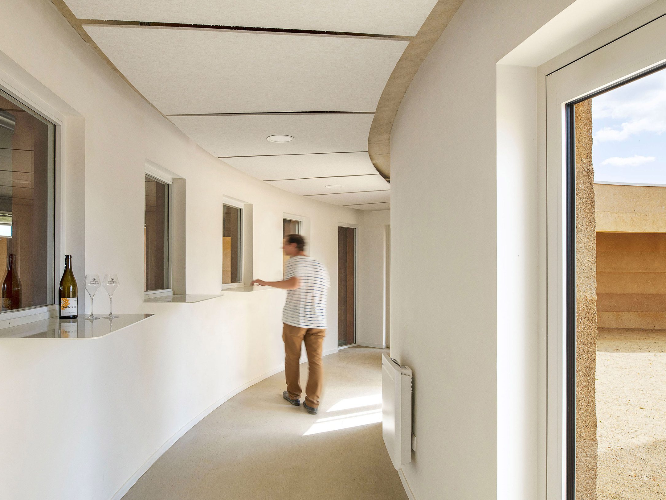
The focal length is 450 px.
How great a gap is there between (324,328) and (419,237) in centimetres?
222

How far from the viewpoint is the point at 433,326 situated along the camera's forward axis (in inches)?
82.1

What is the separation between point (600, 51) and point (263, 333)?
4.65 meters

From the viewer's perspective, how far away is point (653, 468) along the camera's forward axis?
1.06 m

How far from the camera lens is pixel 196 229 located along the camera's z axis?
382 centimetres

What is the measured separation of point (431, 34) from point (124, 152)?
6.06 ft

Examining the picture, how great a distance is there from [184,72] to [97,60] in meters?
0.57

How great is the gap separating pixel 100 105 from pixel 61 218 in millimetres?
655

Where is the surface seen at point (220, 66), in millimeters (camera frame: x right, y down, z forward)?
(-515, -842, 2074)

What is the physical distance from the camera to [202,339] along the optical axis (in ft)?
12.7

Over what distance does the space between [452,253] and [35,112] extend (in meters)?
1.90

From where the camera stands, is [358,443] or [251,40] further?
[358,443]

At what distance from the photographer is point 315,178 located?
15.7ft

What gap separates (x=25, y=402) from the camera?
1697 millimetres

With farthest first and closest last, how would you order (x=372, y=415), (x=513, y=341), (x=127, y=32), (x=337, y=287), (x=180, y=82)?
(x=337, y=287) > (x=372, y=415) > (x=180, y=82) > (x=127, y=32) > (x=513, y=341)

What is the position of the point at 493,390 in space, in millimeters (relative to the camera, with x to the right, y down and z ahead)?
(519, 456, 1440)

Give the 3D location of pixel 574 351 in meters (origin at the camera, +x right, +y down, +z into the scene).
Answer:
(0.73, 0.30, 1.34)

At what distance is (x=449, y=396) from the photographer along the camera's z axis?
6.12ft

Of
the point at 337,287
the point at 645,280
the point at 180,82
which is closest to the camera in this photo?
the point at 645,280

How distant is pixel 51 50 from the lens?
189cm

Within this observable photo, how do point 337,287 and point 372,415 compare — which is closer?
point 372,415

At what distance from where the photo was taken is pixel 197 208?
3.83 metres

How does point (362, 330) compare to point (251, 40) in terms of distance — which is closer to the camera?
point (251, 40)
